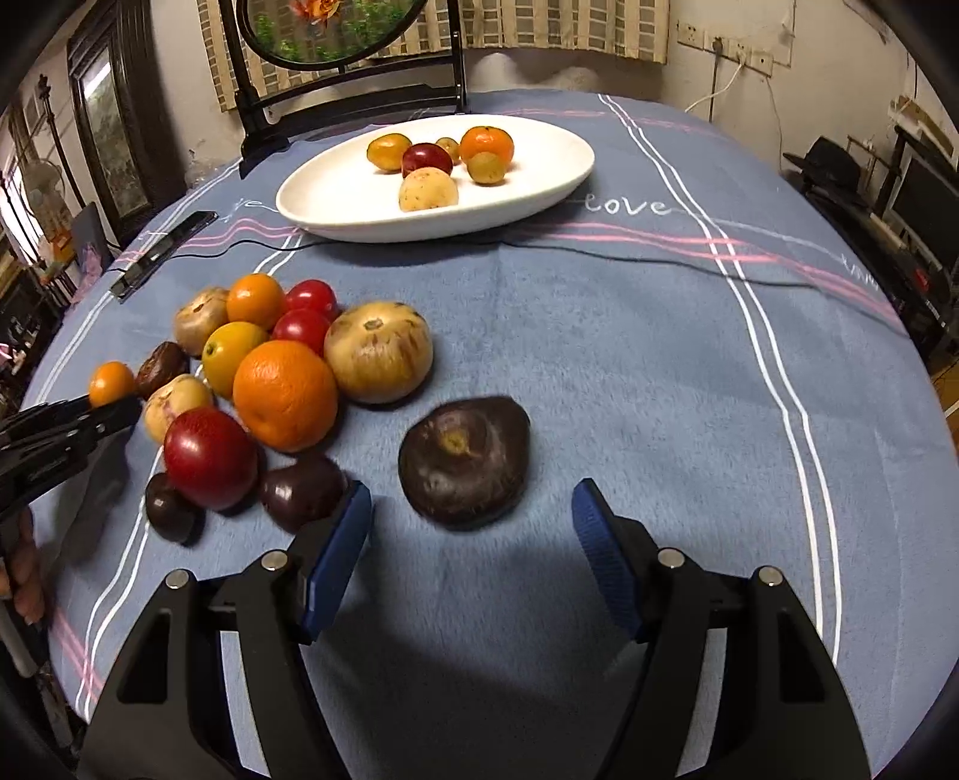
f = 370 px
The dark purple rounded fruit is approximately 4.2 cm in width.
Depth comparison of the small dark plum and the dish: the farther is the dish.
The z-distance from the camera to the dark purple rounded fruit is 11.1 cm.
